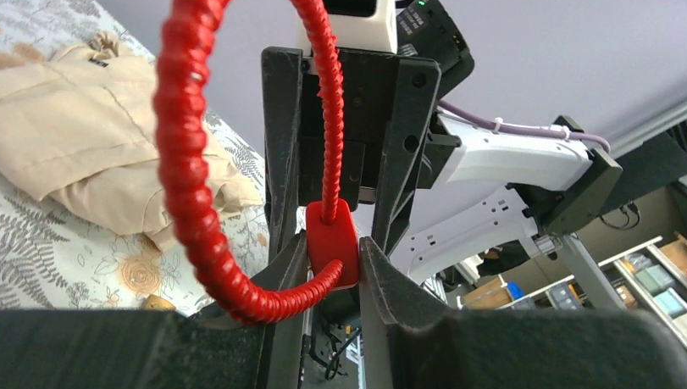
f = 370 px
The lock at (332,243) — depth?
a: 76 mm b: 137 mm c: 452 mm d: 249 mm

b

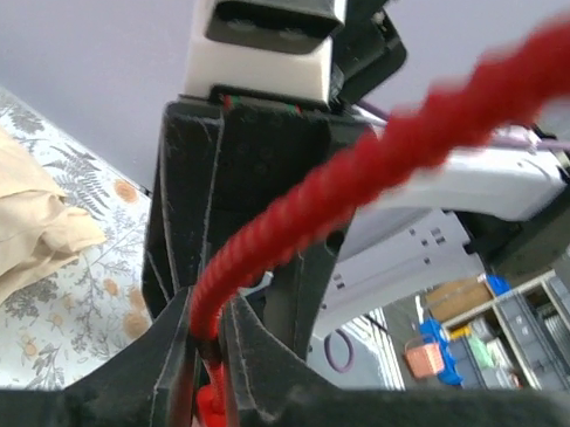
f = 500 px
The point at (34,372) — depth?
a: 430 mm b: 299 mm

a

